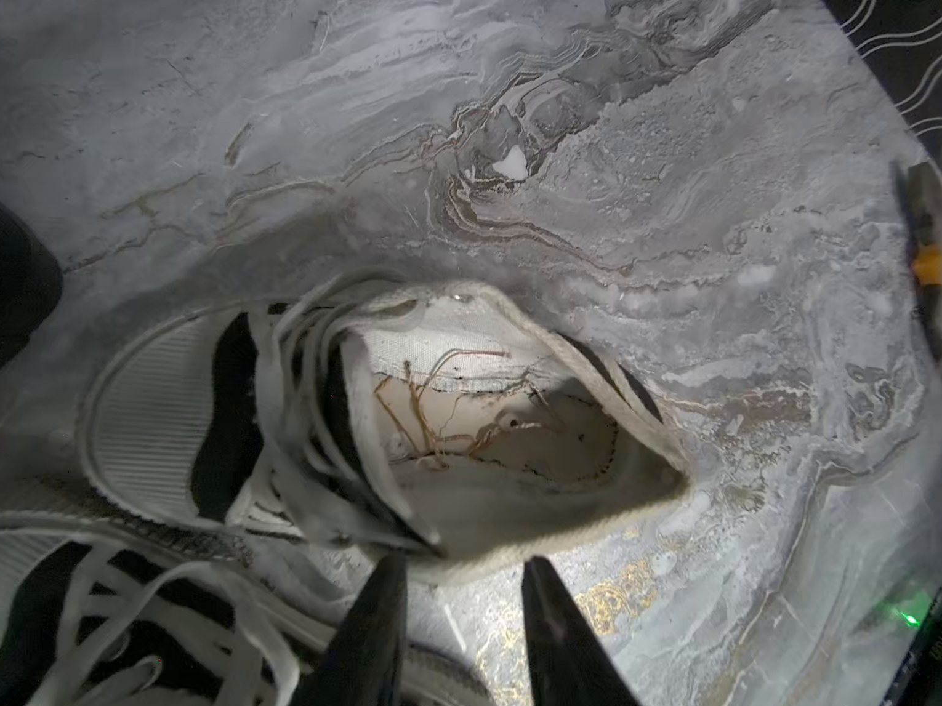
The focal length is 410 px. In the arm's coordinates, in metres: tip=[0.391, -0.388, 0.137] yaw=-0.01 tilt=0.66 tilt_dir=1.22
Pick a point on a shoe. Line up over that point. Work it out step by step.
Shoe: pixel (396, 419)
Where the gripper would land: (445, 549)
Error right in the image ≈ -0.006 m
Error up in the image ≈ 0.034 m
Image right, in the arm's axes = (cos(yaw), sin(yaw)) = (cos(-0.01), sin(-0.01)) = (1.000, -0.010)
Image up, in the arm's axes = (-sin(yaw), cos(yaw)) = (0.010, 1.000)
Move = error right × image right + error up × image up = -0.006 × (1.000, -0.010) + 0.034 × (0.010, 1.000) = (-0.006, 0.034) m
Target = tip + move = (0.391, -0.388) + (-0.006, 0.034) = (0.385, -0.354) m
Distance to move = √((-0.006)² + 0.034²) = 0.035 m
Lined up to begin with (within 0.02 m)? 0.035 ≥ 0.02, so no
